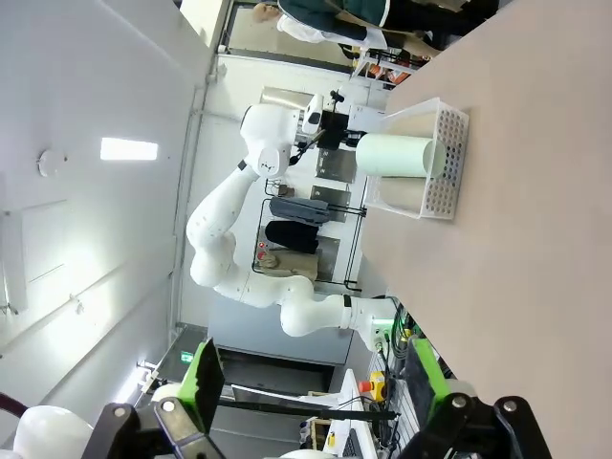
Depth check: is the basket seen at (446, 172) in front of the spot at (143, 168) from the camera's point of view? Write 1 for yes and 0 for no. 1
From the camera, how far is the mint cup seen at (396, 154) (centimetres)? 56.8 cm.
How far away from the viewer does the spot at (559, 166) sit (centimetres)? 31.4 cm.
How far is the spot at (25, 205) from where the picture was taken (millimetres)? 1336 mm.
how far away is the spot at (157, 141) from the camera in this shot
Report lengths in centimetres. 289.0 cm.
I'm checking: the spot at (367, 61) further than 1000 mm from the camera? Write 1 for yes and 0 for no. 1
